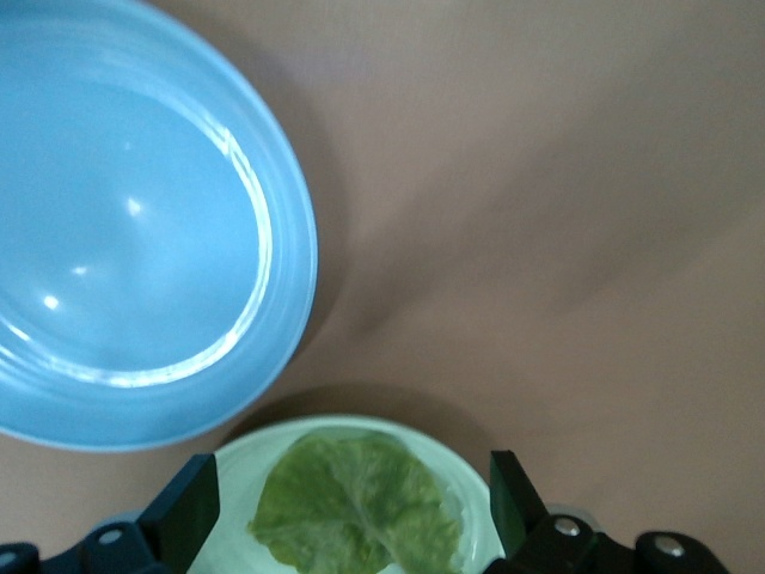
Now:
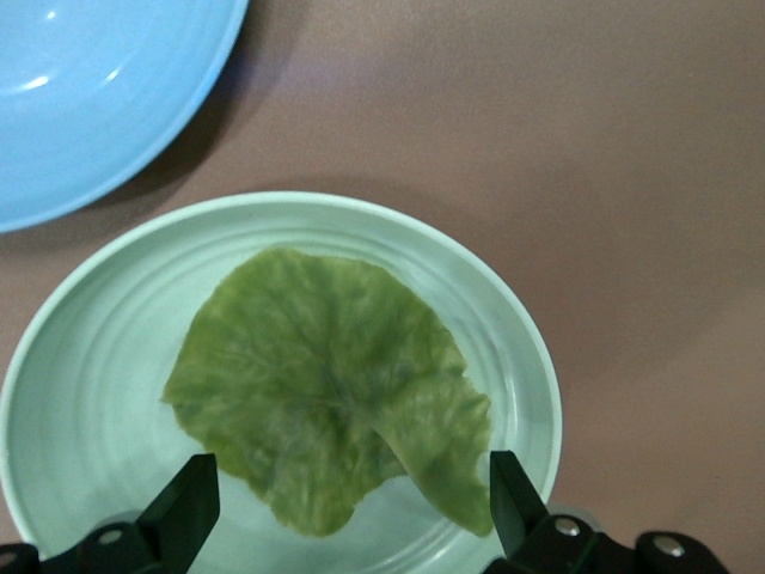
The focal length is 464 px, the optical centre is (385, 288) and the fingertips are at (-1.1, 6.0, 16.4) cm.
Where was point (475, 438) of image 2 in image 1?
[448, 544]
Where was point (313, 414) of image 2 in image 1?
[341, 530]
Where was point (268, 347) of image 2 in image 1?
[312, 491]
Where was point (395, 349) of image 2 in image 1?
[395, 489]
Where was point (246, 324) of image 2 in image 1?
[299, 477]
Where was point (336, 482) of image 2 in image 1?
[356, 568]
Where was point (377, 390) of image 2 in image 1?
[383, 515]
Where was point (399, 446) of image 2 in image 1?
[397, 553]
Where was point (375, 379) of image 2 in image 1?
[382, 509]
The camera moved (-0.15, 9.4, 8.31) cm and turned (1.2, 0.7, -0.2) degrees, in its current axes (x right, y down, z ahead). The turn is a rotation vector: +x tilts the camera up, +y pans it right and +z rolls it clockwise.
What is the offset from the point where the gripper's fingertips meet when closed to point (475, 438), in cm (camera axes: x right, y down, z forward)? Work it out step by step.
Match in image 1: (448, 544)
Lens distortion: small
Corrected for the turn = (448, 544) rotated by (-1.2, -0.7, 0.2) degrees = (442, 557)
Disparity in y = 557 - 438 = 119 px
Pixels from centre = 557 - 288 = 269 px
Depth = (focal length · move down - pixels from centre · move ahead) / disparity = (464 · 9.4 - 269 · 8.31) / 119 = (4361.6 - 2235.39) / 119 = 2126.21 / 119 = 17.9 cm
Right of the camera = (x - centre x) · depth / focal length = (475 - 385) · 17.9 / 464 = 3.5 cm
Down from the camera = (y - centre y) · depth / focal length = (438 - 288) · 17.9 / 464 = 5.8 cm
Offset = (right, down, depth) - fingertips = (3.5, 5.8, 17.9) - (-1.1, 6.0, 16.4) = (4.6, -0.2, 1.5) cm
Would closing now pinch that exact spot? maybe
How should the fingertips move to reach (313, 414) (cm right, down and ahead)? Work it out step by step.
Match in image 1: (341, 530)
Lens distortion: small
Corrected for the turn = (341, 530) rotated by (-1.2, -0.7, 0.2) degrees = (334, 543)
Disparity in y = 543 - 414 = 129 px
Pixels from centre = 543 - 288 = 255 px
Depth = (focal length · move down - pixels from centre · move ahead) / disparity = (464 · 9.4 - 255 · 8.31) / 129 = (4361.6 - 2119.05) / 129 = 2242.55 / 129 = 17.4 cm
Right of the camera = (x - centre x) · depth / focal length = (313 - 385) · 17.4 / 464 = -2.7 cm
Down from the camera = (y - centre y) · depth / focal length = (414 - 288) · 17.4 / 464 = 4.7 cm
Offset = (right, down, depth) - fingertips = (-2.7, 4.7, 17.4) - (-1.1, 6.0, 16.4) = (-1.6, -1.3, 1.0) cm
Would closing now pinch that exact spot? maybe
